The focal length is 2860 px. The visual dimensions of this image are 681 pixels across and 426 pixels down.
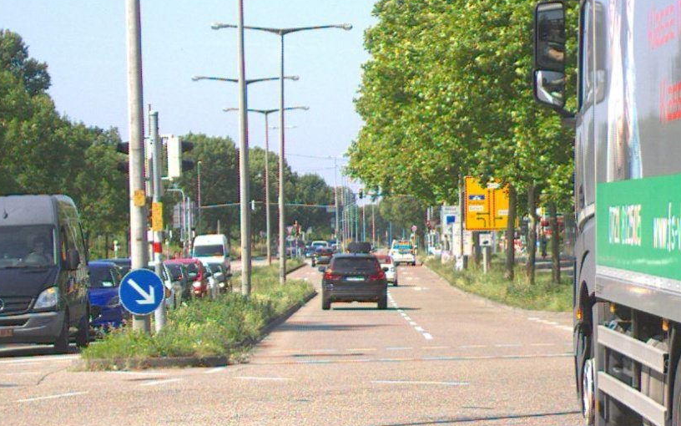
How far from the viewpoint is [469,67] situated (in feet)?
259

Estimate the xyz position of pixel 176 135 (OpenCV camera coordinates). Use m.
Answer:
(-2.29, -1.07, 39.96)

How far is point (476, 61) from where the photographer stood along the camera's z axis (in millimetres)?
78555

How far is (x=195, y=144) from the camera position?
39.9 m

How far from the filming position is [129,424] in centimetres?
2340

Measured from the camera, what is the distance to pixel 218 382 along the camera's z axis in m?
30.1

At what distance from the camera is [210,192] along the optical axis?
37.3 m

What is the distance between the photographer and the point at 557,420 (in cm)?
2228

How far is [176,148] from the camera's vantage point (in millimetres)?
40058

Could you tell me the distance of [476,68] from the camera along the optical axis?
7873cm
